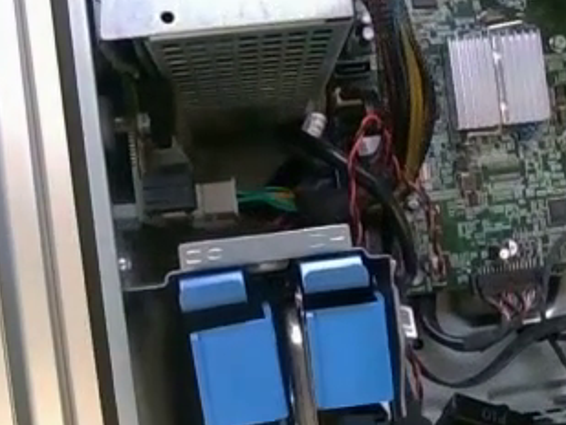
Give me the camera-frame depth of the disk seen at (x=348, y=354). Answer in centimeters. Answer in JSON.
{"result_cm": 18.7}
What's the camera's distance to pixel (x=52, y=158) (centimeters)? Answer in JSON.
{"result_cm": 34.5}
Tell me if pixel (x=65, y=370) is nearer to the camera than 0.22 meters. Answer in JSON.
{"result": false}
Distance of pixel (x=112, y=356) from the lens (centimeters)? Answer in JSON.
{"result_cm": 17.4}
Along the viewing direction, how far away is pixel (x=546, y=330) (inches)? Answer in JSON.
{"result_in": 12.7}
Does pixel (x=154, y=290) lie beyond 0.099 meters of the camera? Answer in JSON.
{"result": true}
